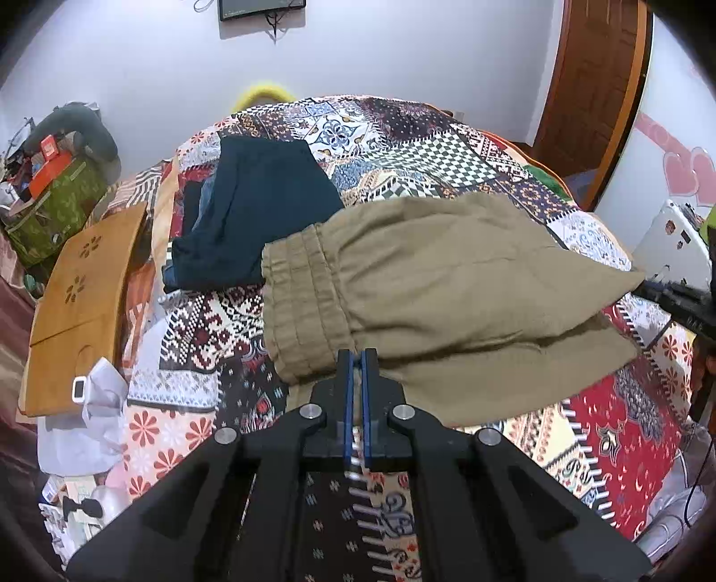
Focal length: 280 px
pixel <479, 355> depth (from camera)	15.2 cm.
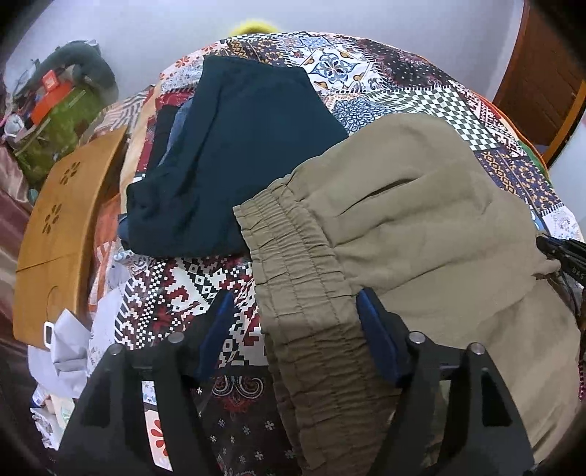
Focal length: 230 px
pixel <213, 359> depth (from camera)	7.4 cm.
